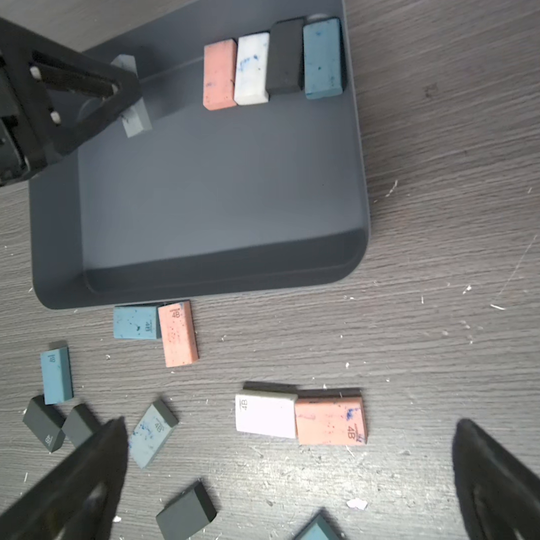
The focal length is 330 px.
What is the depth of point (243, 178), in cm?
25.3
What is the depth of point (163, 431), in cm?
26.0
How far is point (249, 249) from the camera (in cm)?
24.8
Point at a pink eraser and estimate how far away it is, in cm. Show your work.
Position in the image: (219, 73)
Opposite edges: (219, 109), (220, 42)
Apparent size = √((220 - 219)² + (109 - 42)²) = 67 px
Actual size ≈ 4.7 cm
Depth = focal length × actual size / apparent size = 330 × 4.7 / 67 = 23.1 cm
